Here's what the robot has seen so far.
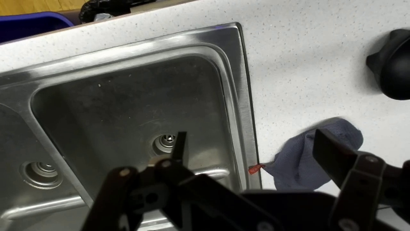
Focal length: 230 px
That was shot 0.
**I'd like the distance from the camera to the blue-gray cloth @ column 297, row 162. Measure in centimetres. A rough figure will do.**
51cm

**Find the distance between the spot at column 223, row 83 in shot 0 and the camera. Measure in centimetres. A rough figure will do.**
43cm

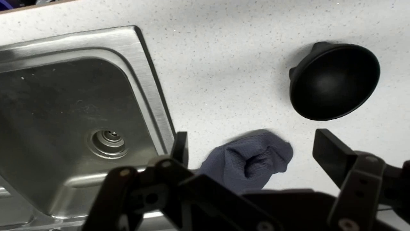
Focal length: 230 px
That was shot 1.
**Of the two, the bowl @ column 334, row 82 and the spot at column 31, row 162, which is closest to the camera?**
the bowl @ column 334, row 82

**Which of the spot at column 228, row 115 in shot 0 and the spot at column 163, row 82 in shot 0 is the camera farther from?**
the spot at column 163, row 82 in shot 0

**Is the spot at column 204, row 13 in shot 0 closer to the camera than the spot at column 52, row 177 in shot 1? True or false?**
true

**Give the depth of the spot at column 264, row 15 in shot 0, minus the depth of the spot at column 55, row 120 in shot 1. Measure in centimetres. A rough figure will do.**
-21cm

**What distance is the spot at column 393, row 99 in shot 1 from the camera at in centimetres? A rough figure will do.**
42cm

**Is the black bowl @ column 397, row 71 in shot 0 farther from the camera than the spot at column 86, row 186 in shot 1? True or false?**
false

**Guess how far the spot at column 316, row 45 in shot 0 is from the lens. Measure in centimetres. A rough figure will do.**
40cm

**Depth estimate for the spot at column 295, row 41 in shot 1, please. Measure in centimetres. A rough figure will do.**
35cm

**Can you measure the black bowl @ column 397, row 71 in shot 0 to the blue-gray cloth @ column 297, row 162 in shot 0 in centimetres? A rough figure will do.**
25cm

